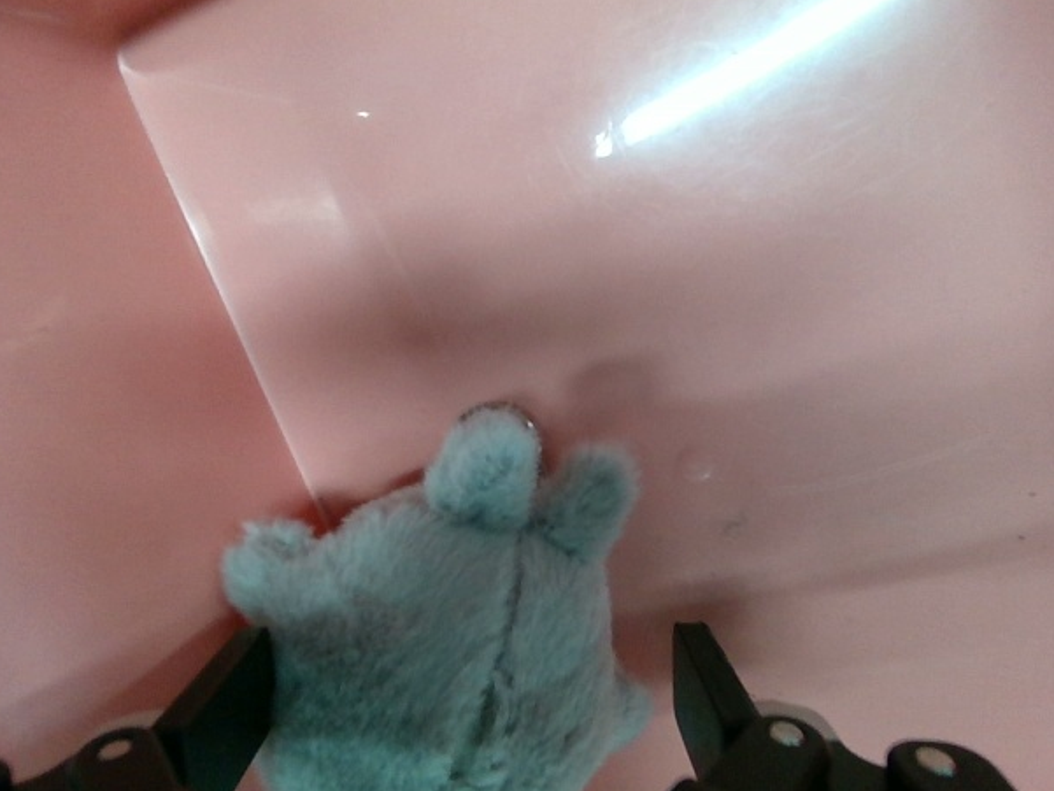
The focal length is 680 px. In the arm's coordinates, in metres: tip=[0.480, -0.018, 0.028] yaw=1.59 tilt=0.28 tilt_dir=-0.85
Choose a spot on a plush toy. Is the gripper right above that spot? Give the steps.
Plush toy: pixel (449, 676)
Going straight down, the gripper lands at: (473, 637)
Error right in the image ≈ 0.003 m
Error up in the image ≈ 0.011 m (measured parallel to the ground, though from here the point appears below the landing spot)
Image right, in the arm's axes = (cos(yaw), sin(yaw)) = (cos(1.59), sin(1.59)) = (-0.019, 1.000)
Image up, in the arm's axes = (-sin(yaw), cos(yaw)) = (-1.000, -0.019)
Move = error right × image right + error up × image up = 0.003 × (-0.019, 1.000) + 0.011 × (-1.000, -0.019) = (-0.011, 0.003) m
New position = tip + move = (0.480, -0.018) + (-0.011, 0.003) = (0.469, -0.015) m
Distance to move = √((-0.011)² + 0.003²) = 0.011 m
Lined up (within 0.02 m)? 0.011 < 0.02, so yes
